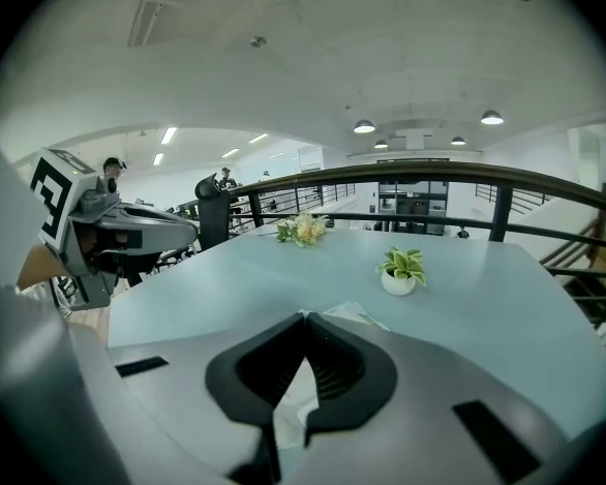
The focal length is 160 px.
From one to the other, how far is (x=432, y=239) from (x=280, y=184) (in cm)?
79.0

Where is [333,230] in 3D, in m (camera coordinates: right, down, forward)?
(0.125, -0.051, 0.632)

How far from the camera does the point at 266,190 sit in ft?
3.198

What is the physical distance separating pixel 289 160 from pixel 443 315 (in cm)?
609.9

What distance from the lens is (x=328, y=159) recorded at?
5.194 m

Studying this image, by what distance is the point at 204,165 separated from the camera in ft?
17.214

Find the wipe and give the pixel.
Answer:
(285, 406)

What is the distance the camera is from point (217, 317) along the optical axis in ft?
0.843

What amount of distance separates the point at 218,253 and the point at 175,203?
6221 millimetres

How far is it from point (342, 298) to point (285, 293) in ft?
0.373

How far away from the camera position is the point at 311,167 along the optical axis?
5226 millimetres

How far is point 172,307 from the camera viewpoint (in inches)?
11.15

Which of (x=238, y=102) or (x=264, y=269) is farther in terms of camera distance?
(x=238, y=102)

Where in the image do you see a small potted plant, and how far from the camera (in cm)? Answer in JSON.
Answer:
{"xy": [400, 270], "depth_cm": 23.3}

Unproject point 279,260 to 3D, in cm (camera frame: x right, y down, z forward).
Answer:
(-6.8, 5.2, 45.5)

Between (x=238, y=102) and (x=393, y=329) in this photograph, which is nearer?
(x=393, y=329)

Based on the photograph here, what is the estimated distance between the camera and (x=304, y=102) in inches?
117.64

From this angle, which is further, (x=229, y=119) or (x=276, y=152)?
(x=276, y=152)

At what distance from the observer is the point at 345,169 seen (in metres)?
0.639
